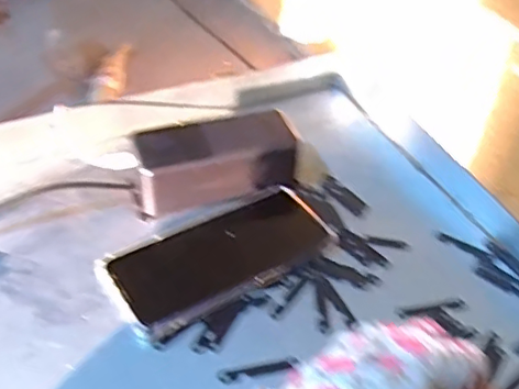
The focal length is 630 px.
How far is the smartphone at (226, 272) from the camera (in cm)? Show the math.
Opposite edges: (115, 309), (313, 210)
Real size across the view ≈ 16.5 cm
Size in pixels = √((313 − 115)² + (309 − 210)²) = 221 px
Distance from the camera = focal length × real size / size in pixels = 630 × 16.5 / 221 = 47.0 cm
